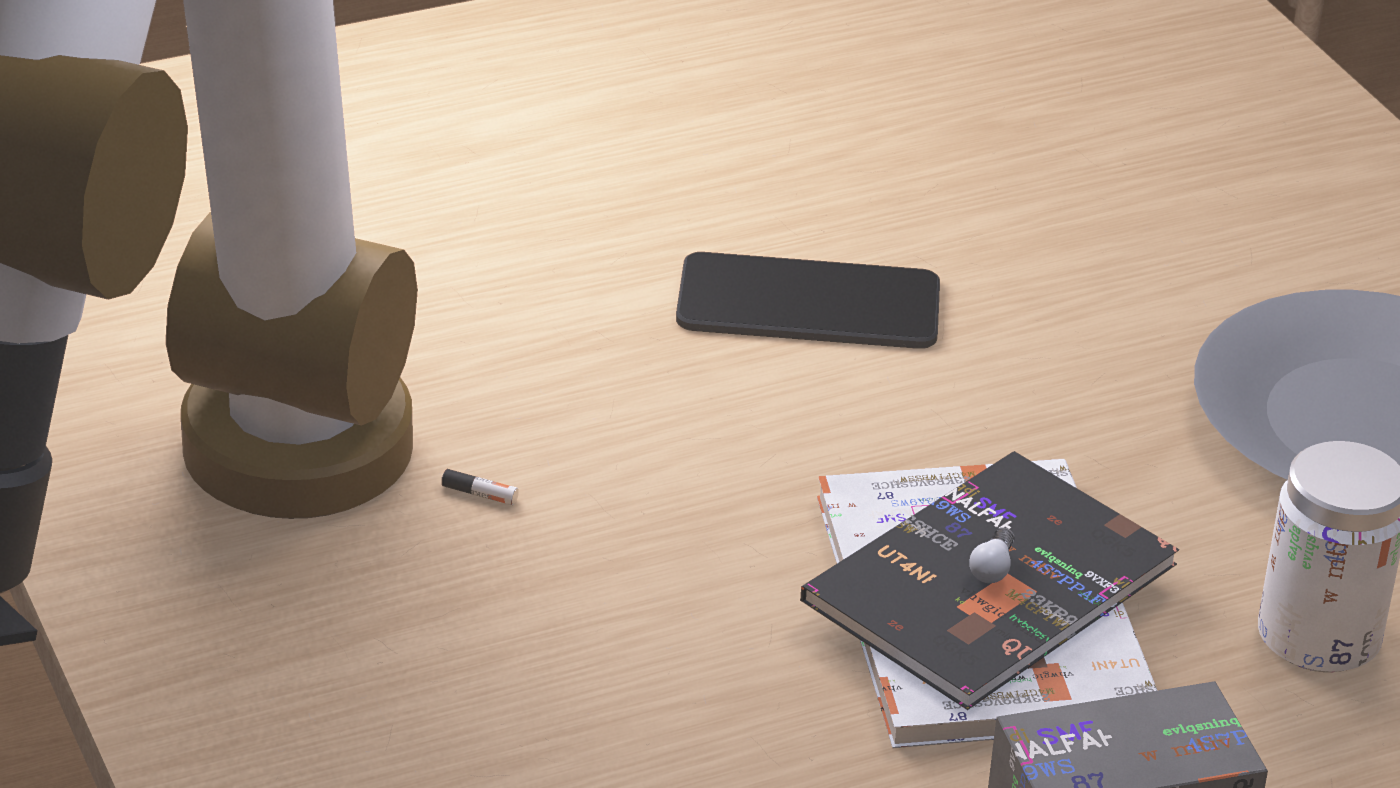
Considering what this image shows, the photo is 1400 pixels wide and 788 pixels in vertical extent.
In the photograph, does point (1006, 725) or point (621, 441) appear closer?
point (1006, 725)

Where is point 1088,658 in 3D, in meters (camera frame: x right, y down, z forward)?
(0.209, 0.142, 1.872)

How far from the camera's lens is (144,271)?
4.990 ft

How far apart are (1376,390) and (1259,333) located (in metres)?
0.08

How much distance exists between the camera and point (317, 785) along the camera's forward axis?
1.79 meters

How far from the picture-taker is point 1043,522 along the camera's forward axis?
194.6 centimetres

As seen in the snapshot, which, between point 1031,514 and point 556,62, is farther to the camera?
point 556,62

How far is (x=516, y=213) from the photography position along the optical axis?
87.43 inches

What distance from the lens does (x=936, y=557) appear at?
1918 millimetres

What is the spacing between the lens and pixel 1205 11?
2.46 metres

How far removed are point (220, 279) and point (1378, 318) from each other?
0.72 m

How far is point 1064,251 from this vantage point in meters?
2.21

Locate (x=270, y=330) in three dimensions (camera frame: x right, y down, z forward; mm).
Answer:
(-236, -35, 1907)

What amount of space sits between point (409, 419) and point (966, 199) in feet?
1.48

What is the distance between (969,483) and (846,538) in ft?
0.27

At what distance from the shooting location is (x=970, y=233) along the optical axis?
222.3cm

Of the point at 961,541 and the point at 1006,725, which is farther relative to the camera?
the point at 961,541
